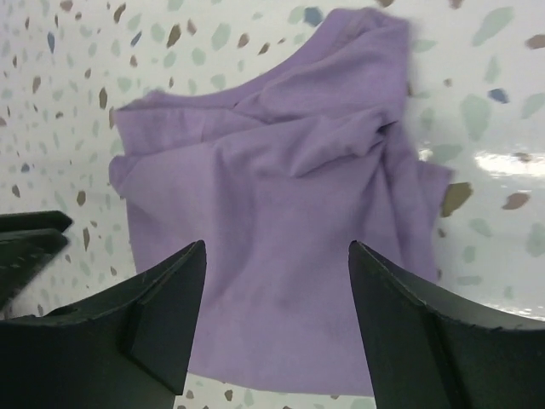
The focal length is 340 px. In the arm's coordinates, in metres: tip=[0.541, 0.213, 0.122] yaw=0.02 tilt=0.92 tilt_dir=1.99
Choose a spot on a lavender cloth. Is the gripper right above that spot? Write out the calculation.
Lavender cloth: pixel (290, 165)
Spot straight below the gripper: (331, 231)
Offset right in the picture ≈ -0.021 m
Offset up in the picture ≈ 0.041 m
Picture right, in the arm's axes = (cos(yaw), sin(yaw)) = (cos(0.02), sin(0.02)) = (1.000, 0.020)
Picture up, in the arm's axes = (-sin(yaw), cos(yaw)) = (-0.020, 1.000)
Move = offset right * picture right + offset up * picture up = -0.021 * (1.000, 0.020) + 0.041 * (-0.020, 1.000) = (-0.022, 0.041) m
Target = tip + move = (0.541, 0.213) + (-0.022, 0.041) = (0.519, 0.254) m
Distance to move = sqrt((-0.022)^2 + 0.041^2) = 0.047 m
Lined up (within 0.02 m)? 0.047 >= 0.02, so no
